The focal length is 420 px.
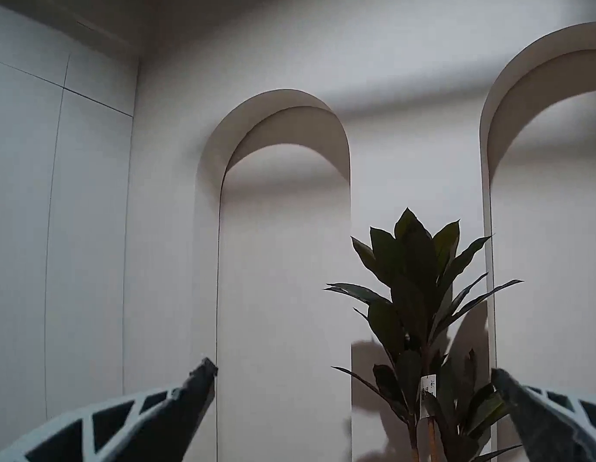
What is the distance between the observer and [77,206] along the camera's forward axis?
76.93 inches

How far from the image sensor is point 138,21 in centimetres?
230.4

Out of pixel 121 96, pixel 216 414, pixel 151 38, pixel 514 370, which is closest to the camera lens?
pixel 514 370

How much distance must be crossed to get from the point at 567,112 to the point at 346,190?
92.5 cm

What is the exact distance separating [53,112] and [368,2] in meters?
1.421

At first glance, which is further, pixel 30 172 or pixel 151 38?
pixel 151 38

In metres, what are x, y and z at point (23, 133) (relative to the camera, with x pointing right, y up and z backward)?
(-1.139, 0.408, -1.750)

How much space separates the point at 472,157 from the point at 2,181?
177.9 centimetres

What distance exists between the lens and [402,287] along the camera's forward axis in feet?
3.697

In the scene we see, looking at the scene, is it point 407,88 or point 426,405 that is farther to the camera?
point 407,88

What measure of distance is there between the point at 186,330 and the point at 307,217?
74.4cm

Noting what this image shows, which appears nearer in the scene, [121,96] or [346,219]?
[346,219]

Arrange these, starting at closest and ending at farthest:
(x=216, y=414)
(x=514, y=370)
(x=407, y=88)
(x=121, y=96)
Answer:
1. (x=514, y=370)
2. (x=407, y=88)
3. (x=216, y=414)
4. (x=121, y=96)

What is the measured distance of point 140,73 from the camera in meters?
2.347

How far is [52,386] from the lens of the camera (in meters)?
1.741

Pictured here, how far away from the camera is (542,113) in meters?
1.462

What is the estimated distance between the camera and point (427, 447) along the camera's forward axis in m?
1.225

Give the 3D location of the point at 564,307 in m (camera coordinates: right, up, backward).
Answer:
(0.921, -0.259, -1.317)

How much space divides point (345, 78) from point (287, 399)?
1376 mm

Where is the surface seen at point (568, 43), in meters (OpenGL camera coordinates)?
(0.958, 0.698, -1.366)

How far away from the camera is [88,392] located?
188.6 centimetres

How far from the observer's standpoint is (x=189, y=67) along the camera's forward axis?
216.9 centimetres

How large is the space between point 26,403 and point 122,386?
1.588 feet
